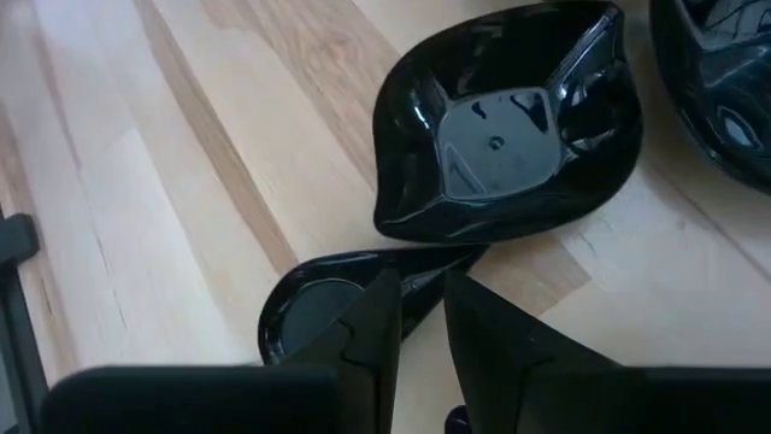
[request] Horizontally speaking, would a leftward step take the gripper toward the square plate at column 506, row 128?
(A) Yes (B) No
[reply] (B) No
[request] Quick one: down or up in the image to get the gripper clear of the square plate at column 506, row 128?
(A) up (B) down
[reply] (B) down
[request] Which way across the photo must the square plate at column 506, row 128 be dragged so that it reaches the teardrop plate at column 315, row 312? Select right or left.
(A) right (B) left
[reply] (B) left
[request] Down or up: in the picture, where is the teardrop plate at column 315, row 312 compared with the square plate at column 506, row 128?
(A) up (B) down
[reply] (B) down
